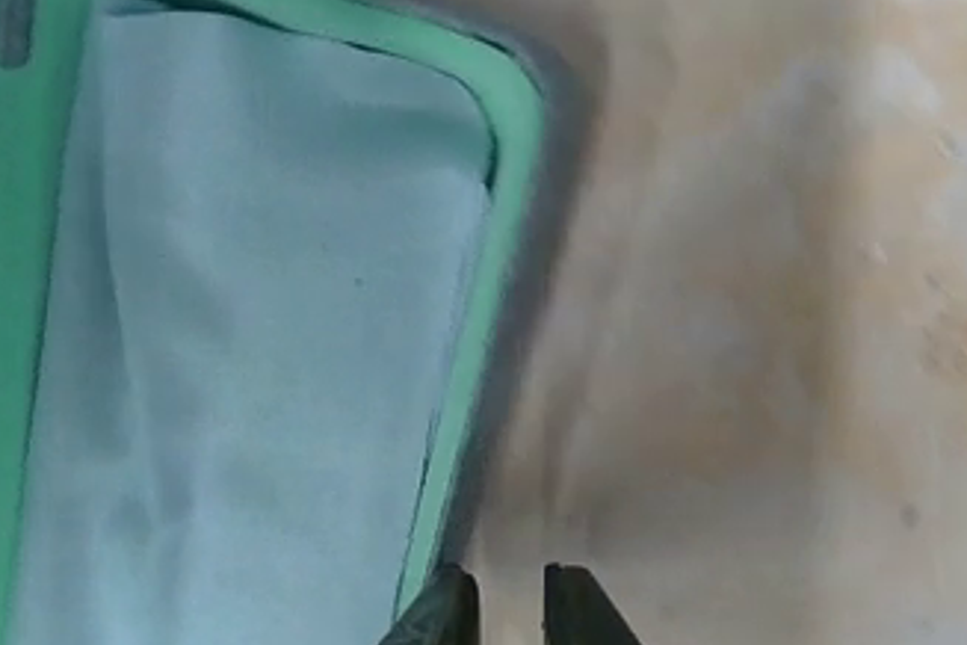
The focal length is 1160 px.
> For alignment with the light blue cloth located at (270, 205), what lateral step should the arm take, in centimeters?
left 3.1
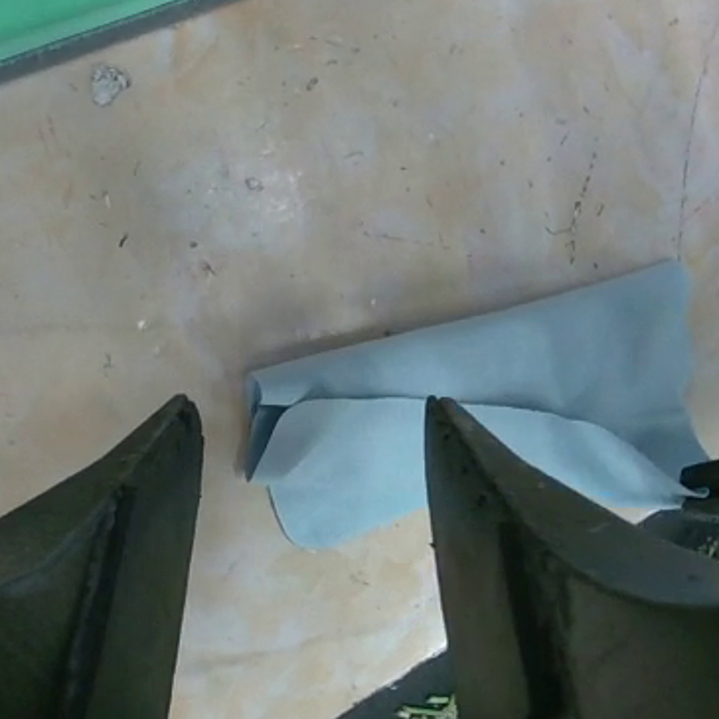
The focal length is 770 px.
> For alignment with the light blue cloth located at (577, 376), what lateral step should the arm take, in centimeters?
right 7.3
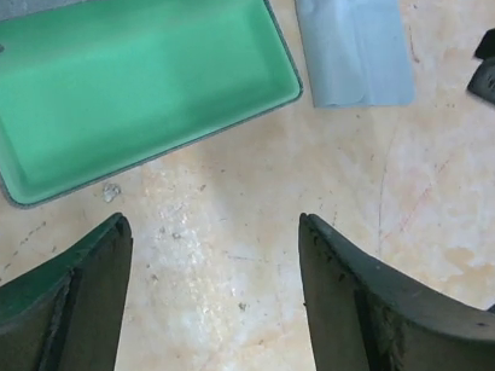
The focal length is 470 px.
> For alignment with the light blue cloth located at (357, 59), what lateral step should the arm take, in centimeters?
right 9.1
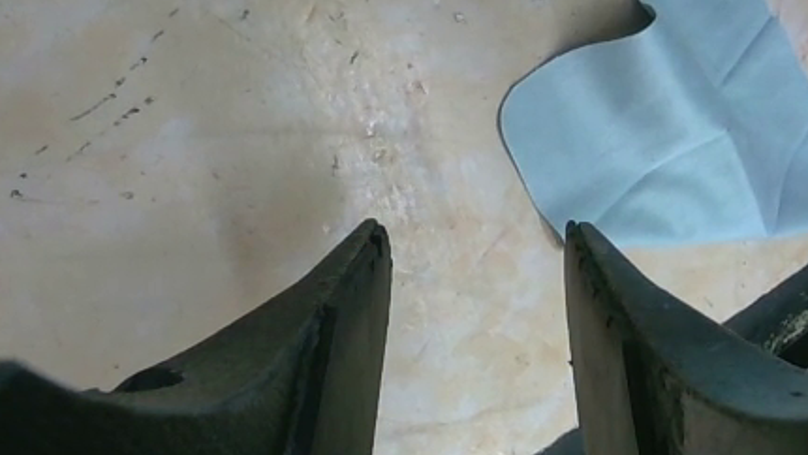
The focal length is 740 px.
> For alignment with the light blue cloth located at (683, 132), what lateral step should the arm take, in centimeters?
right 6.7
